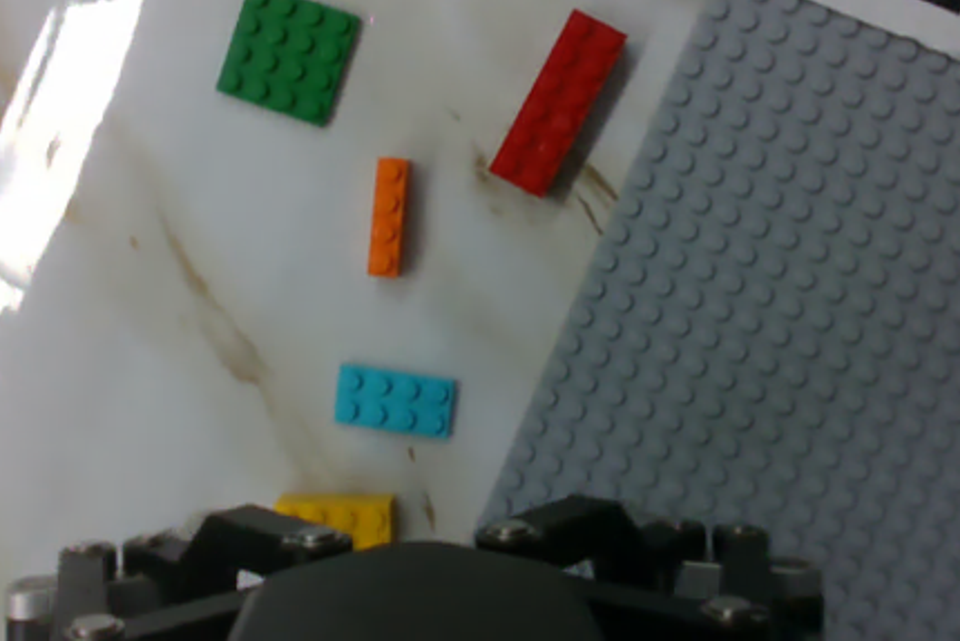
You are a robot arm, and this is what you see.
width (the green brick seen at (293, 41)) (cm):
3.2
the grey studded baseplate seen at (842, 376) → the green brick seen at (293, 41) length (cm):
17.2
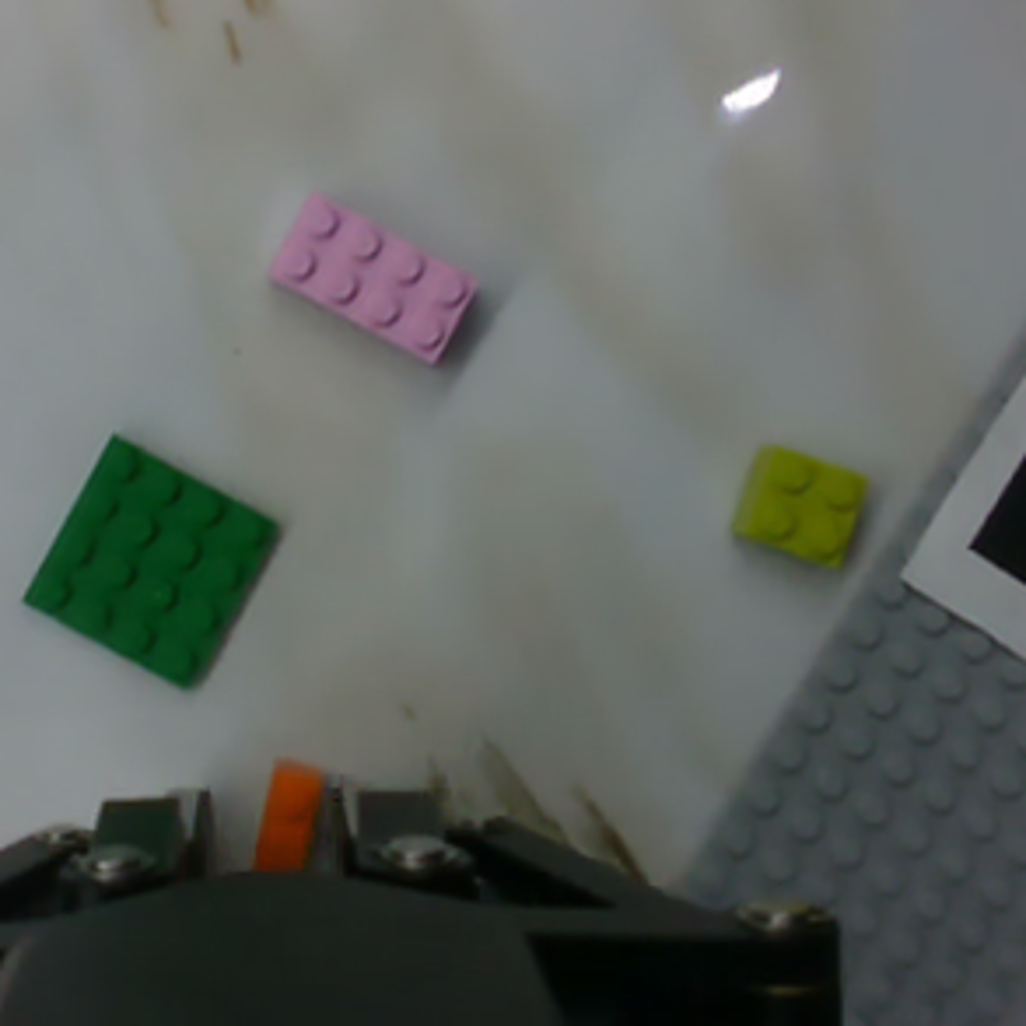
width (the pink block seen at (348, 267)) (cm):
1.5
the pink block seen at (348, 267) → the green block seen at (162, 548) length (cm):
5.5
